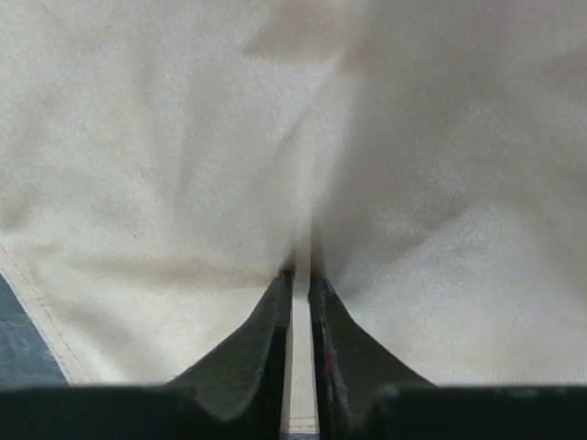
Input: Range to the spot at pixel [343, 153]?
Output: ~122 mm.
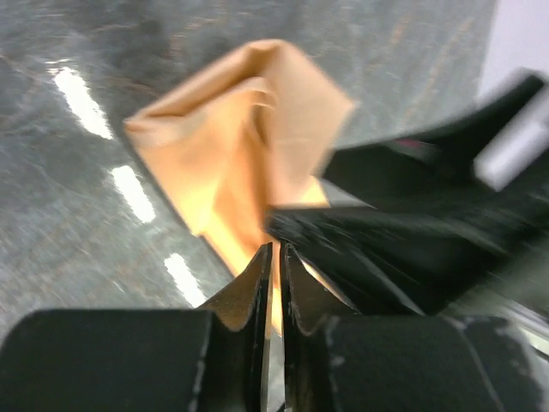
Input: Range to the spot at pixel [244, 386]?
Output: ~63 mm.
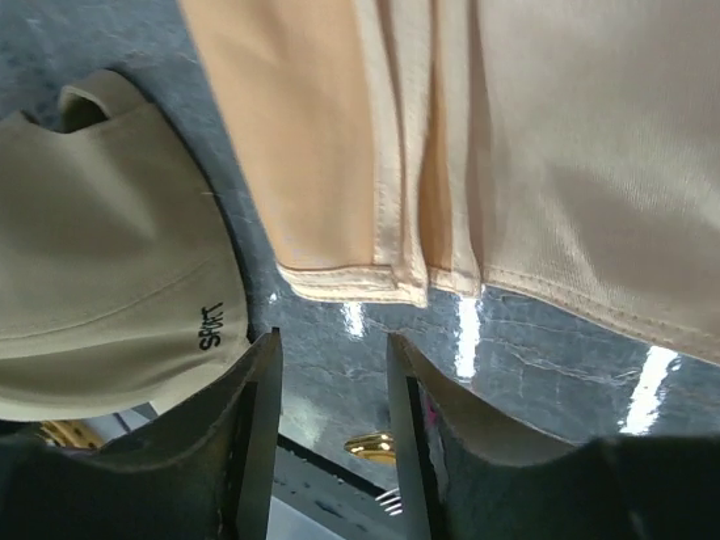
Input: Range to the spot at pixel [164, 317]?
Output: ~219 mm.
